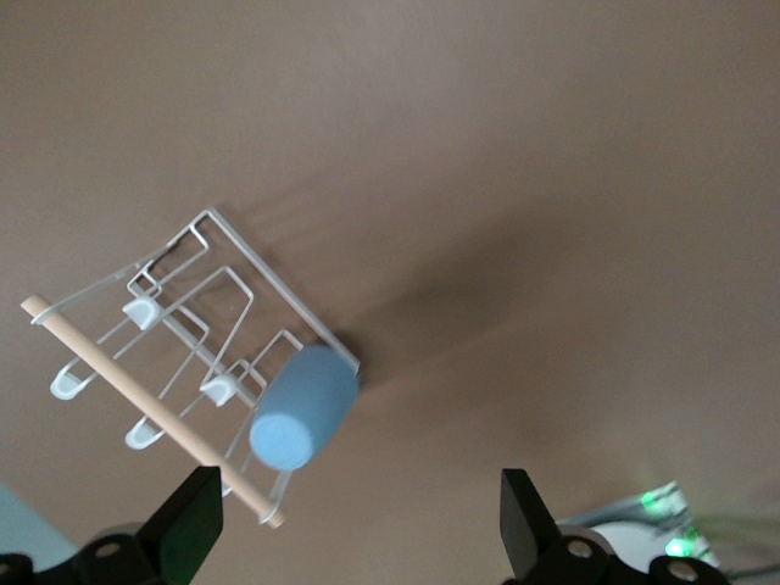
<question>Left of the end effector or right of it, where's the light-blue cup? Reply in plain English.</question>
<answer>left</answer>
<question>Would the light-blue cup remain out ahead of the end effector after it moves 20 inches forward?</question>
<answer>Nope.</answer>
